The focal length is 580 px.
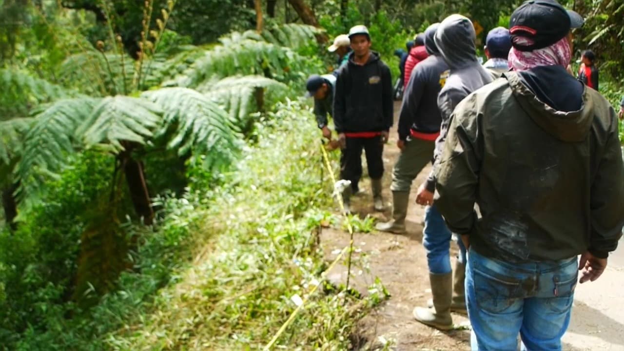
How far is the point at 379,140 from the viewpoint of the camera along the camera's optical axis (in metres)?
5.82

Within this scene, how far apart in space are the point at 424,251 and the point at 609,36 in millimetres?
6080

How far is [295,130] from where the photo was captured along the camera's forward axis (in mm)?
6918

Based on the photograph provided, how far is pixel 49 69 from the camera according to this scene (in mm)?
6609

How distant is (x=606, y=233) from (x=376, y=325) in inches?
70.6

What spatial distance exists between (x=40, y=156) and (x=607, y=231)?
3874 mm

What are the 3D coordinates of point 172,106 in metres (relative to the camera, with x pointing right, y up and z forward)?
(-1.24, 0.62, 5.12)

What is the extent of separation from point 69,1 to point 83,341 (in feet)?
28.1

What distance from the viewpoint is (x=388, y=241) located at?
512cm

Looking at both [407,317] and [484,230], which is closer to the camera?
[484,230]

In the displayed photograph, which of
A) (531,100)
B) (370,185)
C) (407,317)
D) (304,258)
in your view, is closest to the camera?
(531,100)

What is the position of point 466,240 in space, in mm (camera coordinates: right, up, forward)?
(629, -263, 2354)

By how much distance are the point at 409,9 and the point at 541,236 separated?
16.6 meters

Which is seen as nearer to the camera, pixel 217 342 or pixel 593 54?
pixel 217 342

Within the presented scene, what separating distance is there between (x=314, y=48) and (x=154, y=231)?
21.7 ft

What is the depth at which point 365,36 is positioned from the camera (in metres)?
5.27

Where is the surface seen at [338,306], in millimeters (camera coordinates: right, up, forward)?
(177, -873, 3850)

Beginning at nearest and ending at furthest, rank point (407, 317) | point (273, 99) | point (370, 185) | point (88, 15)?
point (407, 317), point (370, 185), point (273, 99), point (88, 15)

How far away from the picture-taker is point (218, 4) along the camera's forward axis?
10984mm

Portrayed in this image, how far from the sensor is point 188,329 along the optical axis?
4258 mm

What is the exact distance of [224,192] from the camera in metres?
6.23

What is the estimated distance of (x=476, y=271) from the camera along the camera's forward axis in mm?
2311

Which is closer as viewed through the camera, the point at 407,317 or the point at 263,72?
the point at 407,317
